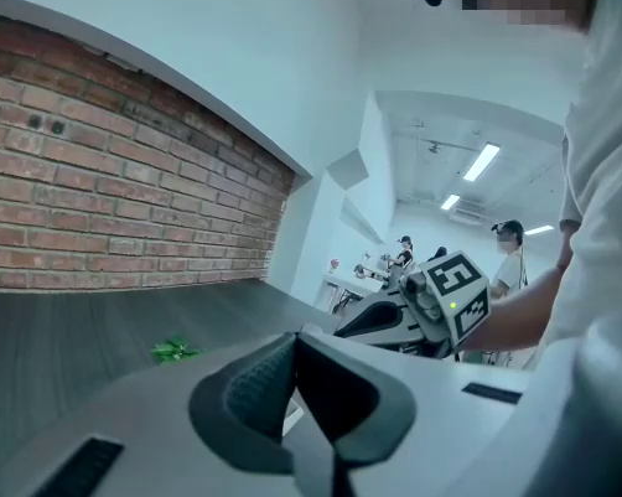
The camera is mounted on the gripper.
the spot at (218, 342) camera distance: 435 mm
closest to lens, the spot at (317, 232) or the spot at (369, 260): The spot at (317, 232)
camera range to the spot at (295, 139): 782 mm
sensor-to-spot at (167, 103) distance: 383 mm
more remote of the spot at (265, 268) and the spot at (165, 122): The spot at (265, 268)
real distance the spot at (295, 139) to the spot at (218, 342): 852 mm
